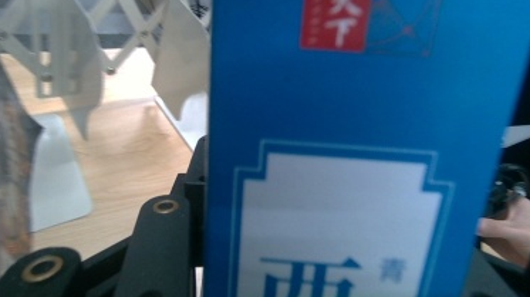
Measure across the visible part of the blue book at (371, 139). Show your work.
Real size ~ 4.3 cm
Opposite edges: (211, 139), (502, 139)
Apparent size = 502 - 211 = 291 px
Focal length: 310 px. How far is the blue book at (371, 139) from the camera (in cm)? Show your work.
Depth = focal length * real size / apparent size = 310 * 4.3 / 291 = 4.6 cm
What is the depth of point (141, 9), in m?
1.83
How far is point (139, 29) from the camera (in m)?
0.35
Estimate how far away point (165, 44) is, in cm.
36.7
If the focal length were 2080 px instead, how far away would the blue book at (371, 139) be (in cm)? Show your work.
Depth = focal length * real size / apparent size = 2080 * 4.3 / 291 = 30.7 cm
